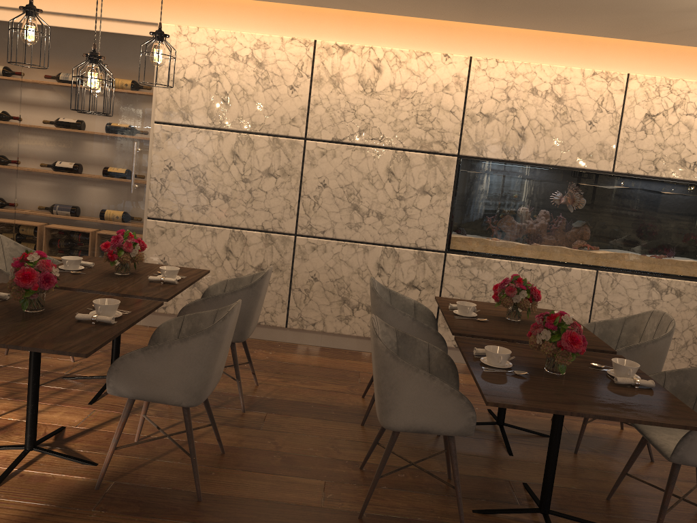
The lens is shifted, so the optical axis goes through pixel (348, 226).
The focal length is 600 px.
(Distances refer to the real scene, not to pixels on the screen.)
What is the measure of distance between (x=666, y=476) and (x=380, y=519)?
1.82 m

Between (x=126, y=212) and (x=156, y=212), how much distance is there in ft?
0.90

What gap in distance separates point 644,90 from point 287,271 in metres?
3.20

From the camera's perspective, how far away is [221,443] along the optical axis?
10.3ft

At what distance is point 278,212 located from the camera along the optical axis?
4.96 m

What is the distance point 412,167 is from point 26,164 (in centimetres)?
322

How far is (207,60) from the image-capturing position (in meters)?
4.85

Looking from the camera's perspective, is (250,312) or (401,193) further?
(401,193)

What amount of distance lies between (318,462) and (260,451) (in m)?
0.32

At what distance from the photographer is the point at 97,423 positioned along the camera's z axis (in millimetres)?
3324

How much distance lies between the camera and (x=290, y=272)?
5.01 meters

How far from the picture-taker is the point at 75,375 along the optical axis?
12.9ft

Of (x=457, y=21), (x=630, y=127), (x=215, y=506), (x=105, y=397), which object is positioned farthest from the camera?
(x=630, y=127)

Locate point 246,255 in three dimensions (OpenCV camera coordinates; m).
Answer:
(-0.85, 0.24, 5.01)

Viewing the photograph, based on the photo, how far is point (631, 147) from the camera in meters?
4.81

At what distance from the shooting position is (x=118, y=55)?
16.1ft

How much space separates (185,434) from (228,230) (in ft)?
6.63

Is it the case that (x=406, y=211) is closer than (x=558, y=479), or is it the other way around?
(x=558, y=479)

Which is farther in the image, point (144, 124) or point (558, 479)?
point (144, 124)

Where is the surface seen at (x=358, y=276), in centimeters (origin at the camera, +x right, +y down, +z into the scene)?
(8, 42, 500)

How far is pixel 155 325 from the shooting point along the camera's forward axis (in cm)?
513

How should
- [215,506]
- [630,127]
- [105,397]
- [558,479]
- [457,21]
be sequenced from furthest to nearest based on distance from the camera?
[630,127]
[457,21]
[105,397]
[558,479]
[215,506]

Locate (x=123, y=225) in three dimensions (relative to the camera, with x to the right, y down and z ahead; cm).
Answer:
(-189, -1, 506)
